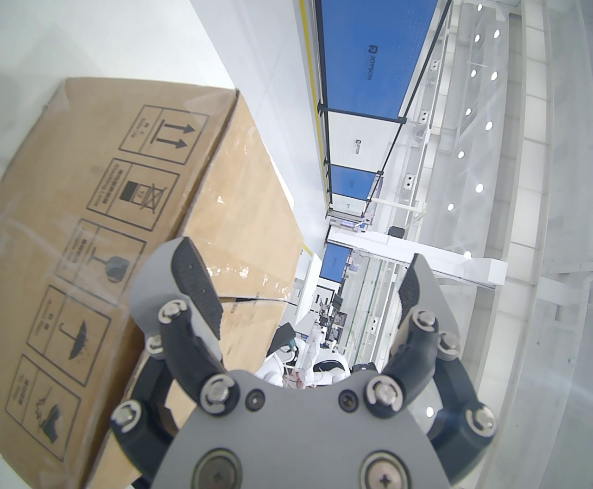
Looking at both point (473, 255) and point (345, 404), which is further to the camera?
point (473, 255)

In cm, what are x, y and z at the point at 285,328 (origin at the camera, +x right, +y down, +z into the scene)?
(-3.3, 16.0, 42.0)

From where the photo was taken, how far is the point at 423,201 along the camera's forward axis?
5.965 metres

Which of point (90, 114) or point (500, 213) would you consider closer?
point (90, 114)

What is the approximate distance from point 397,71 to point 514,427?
19.063ft

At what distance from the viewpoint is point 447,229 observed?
556.4cm

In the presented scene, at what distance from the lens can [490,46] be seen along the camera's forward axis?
4783mm

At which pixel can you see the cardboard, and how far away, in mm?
[115,195], 113 mm

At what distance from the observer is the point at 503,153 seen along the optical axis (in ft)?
14.283

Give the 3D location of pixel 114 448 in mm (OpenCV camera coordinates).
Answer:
(-88, 96, 93)

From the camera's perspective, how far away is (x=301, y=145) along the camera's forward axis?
9.077 feet

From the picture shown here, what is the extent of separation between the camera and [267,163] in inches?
6.95

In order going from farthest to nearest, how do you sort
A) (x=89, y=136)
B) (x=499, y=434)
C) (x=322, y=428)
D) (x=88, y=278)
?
(x=499, y=434) → (x=89, y=136) → (x=88, y=278) → (x=322, y=428)

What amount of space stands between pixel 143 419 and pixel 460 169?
278.82 inches

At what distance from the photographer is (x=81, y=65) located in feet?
0.531

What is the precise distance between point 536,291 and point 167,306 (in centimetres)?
568.4

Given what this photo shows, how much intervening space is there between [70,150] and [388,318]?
716.3 centimetres

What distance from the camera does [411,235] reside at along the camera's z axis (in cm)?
622.9
